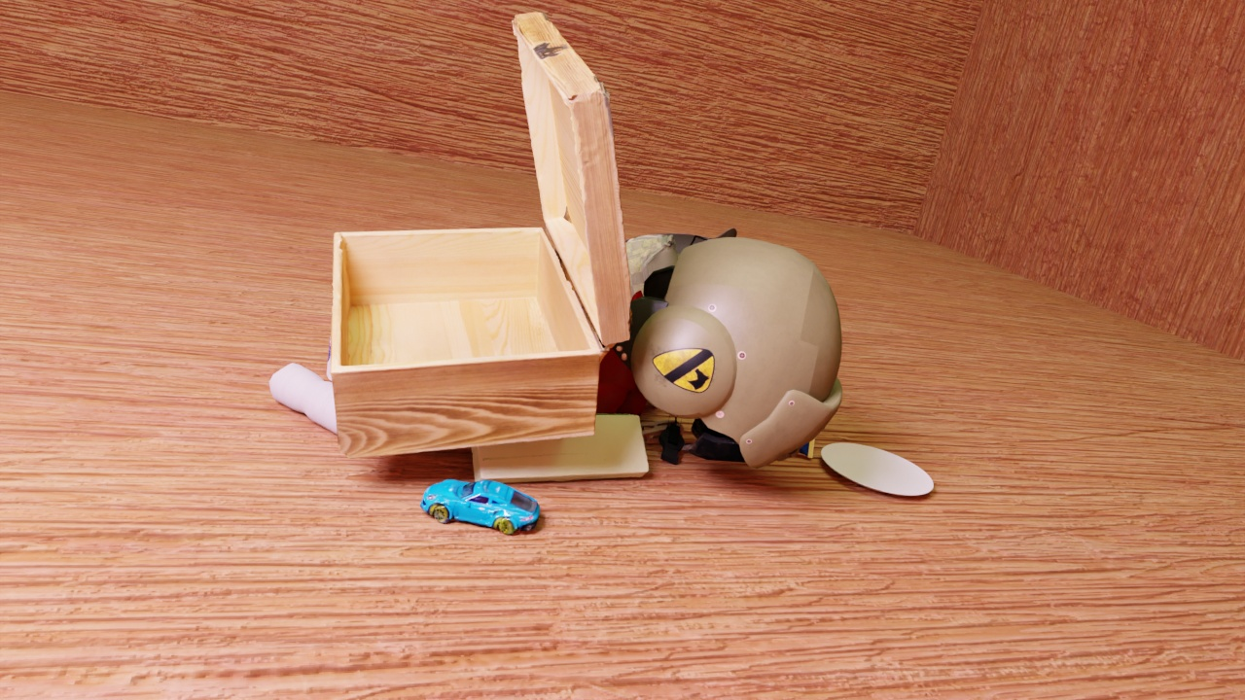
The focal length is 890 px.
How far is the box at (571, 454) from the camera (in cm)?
92.7
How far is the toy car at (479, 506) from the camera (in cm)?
79.3
